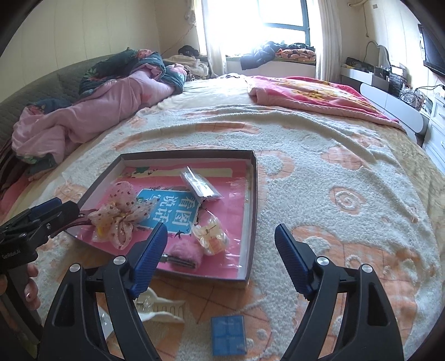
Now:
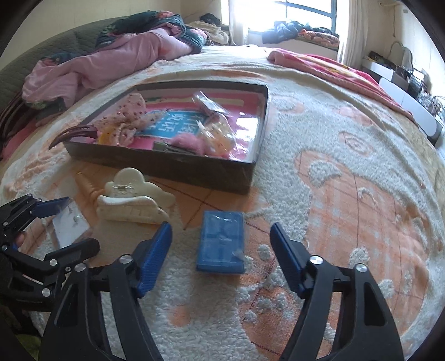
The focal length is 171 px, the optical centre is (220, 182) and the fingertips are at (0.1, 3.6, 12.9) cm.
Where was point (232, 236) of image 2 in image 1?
[235, 335]
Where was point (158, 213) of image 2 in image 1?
[175, 319]
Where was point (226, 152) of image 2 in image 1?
[222, 253]
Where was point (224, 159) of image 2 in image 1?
[220, 278]
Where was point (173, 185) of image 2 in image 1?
[179, 285]
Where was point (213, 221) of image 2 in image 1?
[220, 326]
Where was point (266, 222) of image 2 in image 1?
[261, 311]
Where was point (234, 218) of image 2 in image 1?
[235, 322]
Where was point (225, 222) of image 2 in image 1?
[229, 326]
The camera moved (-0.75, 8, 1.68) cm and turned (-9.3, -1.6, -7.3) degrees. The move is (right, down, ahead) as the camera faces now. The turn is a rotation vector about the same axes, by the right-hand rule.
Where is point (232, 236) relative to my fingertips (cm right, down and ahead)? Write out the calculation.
In image 1: (235, 335)
Lens distortion: too large to triangulate
Depth by eye ≈ 10.6 cm
Right of the camera ≈ 0.7 cm
Down from the camera ≈ 3.5 cm
From the fingertips = (right, down, depth) - fingertips = (0.7, 3.5, 10.6) - (0.1, 3.6, 12.9) = (0.6, -0.1, -2.3) cm
Between the fingers? yes
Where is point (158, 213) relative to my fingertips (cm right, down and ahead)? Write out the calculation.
In image 1: (175, 319)
Lens distortion: too large to triangulate
Depth by eye ≈ 12.4 cm
Right of the camera ≈ -4.8 cm
Down from the camera ≈ 2.4 cm
From the fingertips = (right, down, depth) - fingertips = (-4.8, 2.4, 12.4) - (0.1, 3.6, 12.9) = (-4.9, -1.2, -0.5) cm
Between the fingers? maybe
